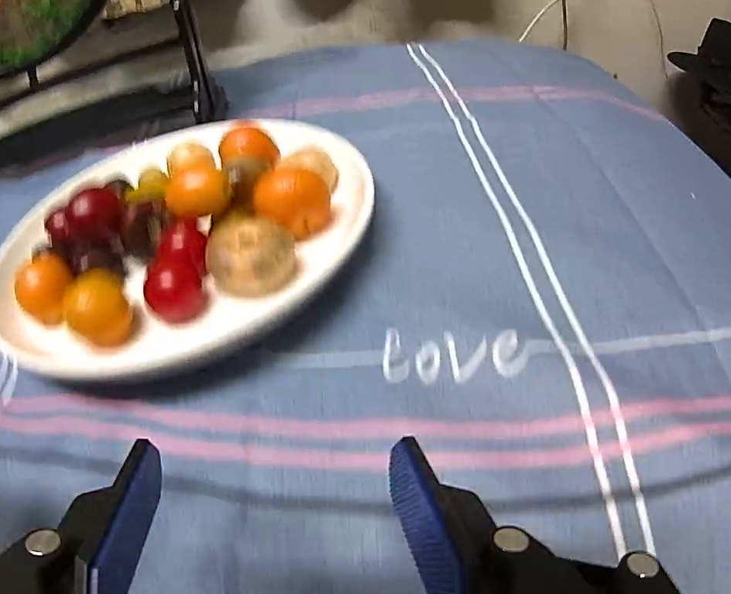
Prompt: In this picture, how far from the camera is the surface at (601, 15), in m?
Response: About 0.887 m.

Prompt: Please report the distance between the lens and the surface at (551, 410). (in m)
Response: About 0.185 m.

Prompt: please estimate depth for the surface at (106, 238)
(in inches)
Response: About 10.0 in.

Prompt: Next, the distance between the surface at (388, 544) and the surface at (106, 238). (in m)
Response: About 0.230 m.

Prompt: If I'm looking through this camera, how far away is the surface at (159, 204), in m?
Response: About 0.258 m.

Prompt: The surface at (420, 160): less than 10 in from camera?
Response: No.

